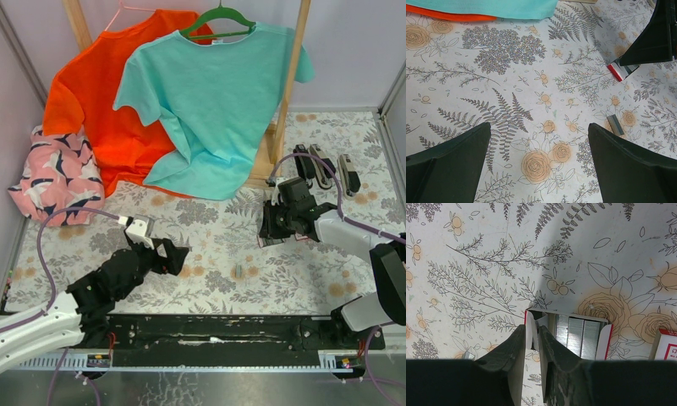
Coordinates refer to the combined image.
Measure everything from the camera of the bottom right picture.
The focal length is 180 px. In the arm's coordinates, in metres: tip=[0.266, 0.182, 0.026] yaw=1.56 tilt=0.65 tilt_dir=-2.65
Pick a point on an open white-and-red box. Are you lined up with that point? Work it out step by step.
Open white-and-red box: pixel (605, 337)
Where the gripper would land if lowered vertically: (536, 324)
Error right in the image: about 0.057 m
Error up in the image: about -0.006 m
Image right, in the arm's axes = (cos(yaw), sin(yaw)) = (cos(1.56), sin(1.56)) = (0.011, 1.000)
Image up, in the arm's axes = (-sin(yaw), cos(yaw)) = (-1.000, 0.011)
Move = error right * image right + error up * image up = 0.057 * (0.011, 1.000) + (-0.006) * (-1.000, 0.011) = (0.007, 0.057) m
New position = tip + move = (0.266, 0.182) + (0.007, 0.057) = (0.273, 0.239) m
Distance to move = sqrt(0.007^2 + 0.057^2) = 0.057 m
Lined up (within 0.02 m)? 0.057 >= 0.02, so no
